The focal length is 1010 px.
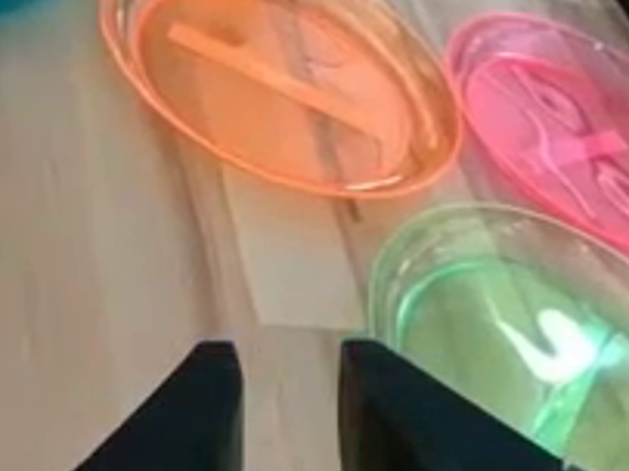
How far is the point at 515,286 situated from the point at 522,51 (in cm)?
16.9

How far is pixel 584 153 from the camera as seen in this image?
478mm

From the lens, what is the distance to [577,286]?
1.337 feet

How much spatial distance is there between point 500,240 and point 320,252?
8.6cm

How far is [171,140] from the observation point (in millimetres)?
362

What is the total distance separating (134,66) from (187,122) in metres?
0.033

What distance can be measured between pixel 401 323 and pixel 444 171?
9.2 centimetres

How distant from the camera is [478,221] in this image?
408mm

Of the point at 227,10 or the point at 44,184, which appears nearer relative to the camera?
the point at 44,184

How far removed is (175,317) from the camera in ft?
1.012

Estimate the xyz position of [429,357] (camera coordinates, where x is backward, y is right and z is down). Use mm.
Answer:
(-345, 37, 41)

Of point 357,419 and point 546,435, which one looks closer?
point 357,419

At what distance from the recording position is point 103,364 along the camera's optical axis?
28.5cm

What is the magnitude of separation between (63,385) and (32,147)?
3.65 inches

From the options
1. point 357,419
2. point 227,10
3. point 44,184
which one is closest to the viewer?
point 357,419

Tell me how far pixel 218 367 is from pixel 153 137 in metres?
0.270

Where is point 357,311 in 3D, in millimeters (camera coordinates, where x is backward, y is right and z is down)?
(-345, 14, 26)

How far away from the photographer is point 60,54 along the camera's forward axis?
366 mm

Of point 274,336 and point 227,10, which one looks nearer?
point 274,336

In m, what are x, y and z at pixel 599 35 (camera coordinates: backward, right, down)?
(-0.569, 0.155, -0.111)

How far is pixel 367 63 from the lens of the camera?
0.453 m

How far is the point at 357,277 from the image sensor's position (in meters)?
0.357

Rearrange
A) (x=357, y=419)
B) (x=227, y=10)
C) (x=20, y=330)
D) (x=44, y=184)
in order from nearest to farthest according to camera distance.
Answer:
(x=357, y=419), (x=20, y=330), (x=44, y=184), (x=227, y=10)
